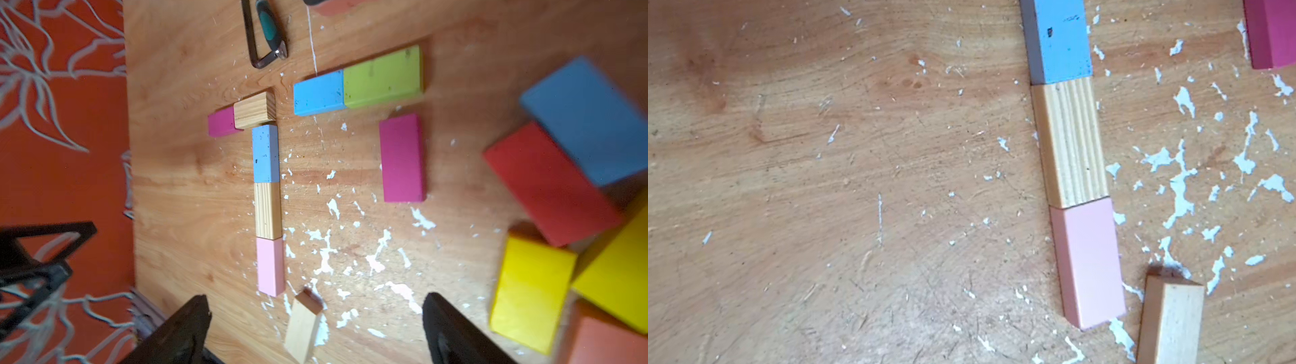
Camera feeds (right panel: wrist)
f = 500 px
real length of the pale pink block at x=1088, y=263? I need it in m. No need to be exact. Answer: approx. 0.06 metres
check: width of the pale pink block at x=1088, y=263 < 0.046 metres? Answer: yes
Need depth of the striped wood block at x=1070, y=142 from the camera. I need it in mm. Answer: approx. 251 millimetres
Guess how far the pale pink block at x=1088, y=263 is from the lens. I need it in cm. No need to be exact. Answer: approx. 25 centimetres
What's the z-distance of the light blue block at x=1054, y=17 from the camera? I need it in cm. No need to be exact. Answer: approx. 25 centimetres
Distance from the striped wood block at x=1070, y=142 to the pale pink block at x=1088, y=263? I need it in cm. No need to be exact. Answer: approx. 6 centimetres
